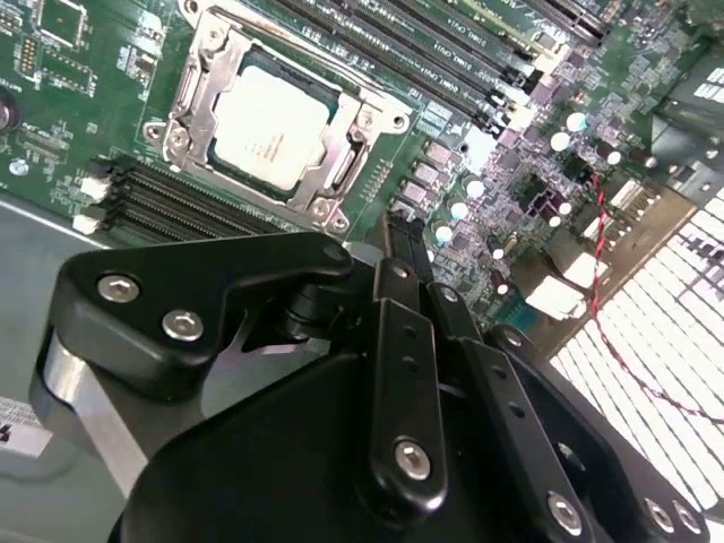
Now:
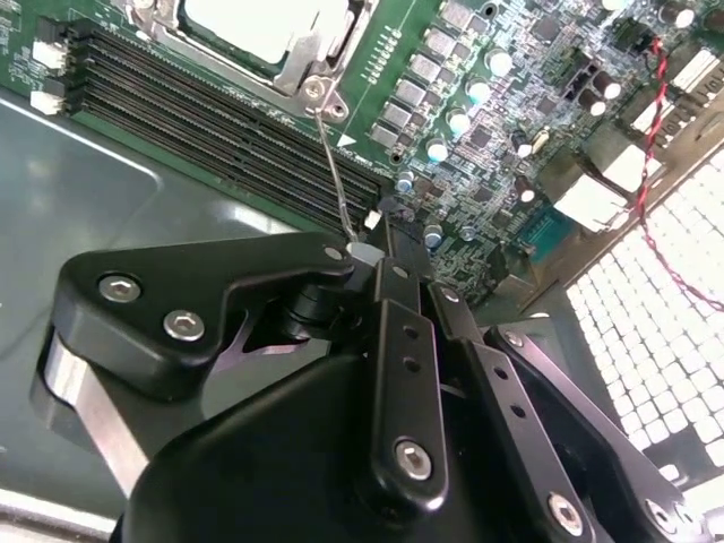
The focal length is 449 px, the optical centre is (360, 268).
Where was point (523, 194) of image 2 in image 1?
[498, 287]
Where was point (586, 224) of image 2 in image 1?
[551, 314]
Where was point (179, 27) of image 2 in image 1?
[207, 162]
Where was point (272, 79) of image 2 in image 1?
[285, 201]
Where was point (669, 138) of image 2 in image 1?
[612, 243]
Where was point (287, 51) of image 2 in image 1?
[299, 180]
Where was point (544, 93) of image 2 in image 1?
[511, 207]
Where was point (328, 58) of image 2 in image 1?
[333, 185]
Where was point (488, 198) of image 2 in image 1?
[468, 289]
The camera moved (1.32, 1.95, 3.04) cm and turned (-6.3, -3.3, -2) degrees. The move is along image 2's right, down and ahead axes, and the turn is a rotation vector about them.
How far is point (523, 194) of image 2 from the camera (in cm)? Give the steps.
Match in image 1: (498, 287)
Lens distortion: small
With the camera's turn undone = (498, 287) rotated by (6.3, 3.3, 2) degrees = (527, 243)
Shift in y = 243 - 194 = 49 px
Pixels from centre = 243 - 268 = -25 px
Depth = (focal length * move down - pixels from centre * move ahead) / shift = (449 * 1.95 - (-25) * 3.04) / 49 = (875.55 - (-76)) / 49 = 951.55 / 49 = 19.4 cm
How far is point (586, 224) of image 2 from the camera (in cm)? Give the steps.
Match in image 1: (551, 314)
Lens distortion: small
With the camera's turn undone = (551, 314) rotated by (6.3, 3.3, 2) degrees = (580, 272)
Shift in y = 272 - 224 = 48 px
Pixels from centre = 272 - 268 = 4 px
Depth = (focal length * move down - pixels from centre * move ahead) / shift = (449 * 1.95 - 4 * 3.04) / 48 = (875.55 - 12.16) / 48 = 863.39 / 48 = 18.0 cm
